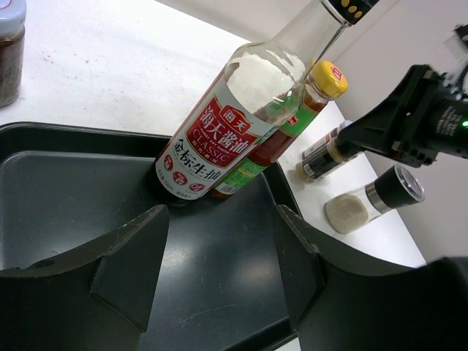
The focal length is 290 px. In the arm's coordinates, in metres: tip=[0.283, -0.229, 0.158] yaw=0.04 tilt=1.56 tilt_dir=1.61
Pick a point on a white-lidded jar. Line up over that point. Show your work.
White-lidded jar: at (15, 25)
Spot straight below the gripper: (126, 286)
Gap right in the image ≈ -0.145 m
Gap up in the image ≈ 0.134 m
Image right, in the arm's axes = (cos(yaw), sin(yaw)) = (cos(0.04), sin(0.04)) = (0.999, 0.040)
Image up, in the arm's axes = (-sin(yaw), cos(yaw)) = (-0.040, 0.999)
Move = gap right × image right + gap up × image up = -0.145 × (0.999, 0.040) + 0.134 × (-0.040, 0.999) = (-0.150, 0.128) m
Goal = tip + move = (0.283, -0.229) + (-0.150, 0.128) = (0.133, -0.101) m
Length of the move = √((-0.150)² + 0.128²) = 0.197 m
Lined up before the move (within 0.02 m)? 0.197 ≥ 0.02, so no
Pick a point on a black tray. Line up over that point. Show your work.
Black tray: at (74, 186)
Spot straight below the gripper: (126, 286)
Gap right in the image ≈ -0.068 m
Gap up in the image ≈ 0.077 m
Image right, in the arm's axes = (cos(yaw), sin(yaw)) = (cos(0.04), sin(0.04)) = (0.999, 0.040)
Image up, in the arm's axes = (-sin(yaw), cos(yaw)) = (-0.040, 0.999)
Move = gap right × image right + gap up × image up = -0.068 × (0.999, 0.040) + 0.077 × (-0.040, 0.999) = (-0.071, 0.074) m
Goal = tip + move = (0.283, -0.229) + (-0.071, 0.074) = (0.212, -0.155) m
Length of the move = √((-0.071)² + 0.074²) = 0.103 m
Lined up before the move (within 0.02 m)? 0.103 ≥ 0.02, so no
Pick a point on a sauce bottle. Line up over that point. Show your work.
Sauce bottle: at (325, 82)
Spot straight below the gripper: (126, 286)
Gap right in the image ≈ 0.070 m
Gap up in the image ≈ 0.125 m
Image right, in the arm's axes = (cos(yaw), sin(yaw)) = (cos(0.04), sin(0.04)) = (0.999, 0.040)
Image up, in the arm's axes = (-sin(yaw), cos(yaw)) = (-0.040, 0.999)
Move = gap right × image right + gap up × image up = 0.070 × (0.999, 0.040) + 0.125 × (-0.040, 0.999) = (0.065, 0.128) m
Goal = tip + move = (0.283, -0.229) + (0.065, 0.128) = (0.348, -0.101) m
Length of the move = √(0.065² + 0.128²) = 0.144 m
Lined up before the move (within 0.02 m)? 0.144 ≥ 0.02, so no
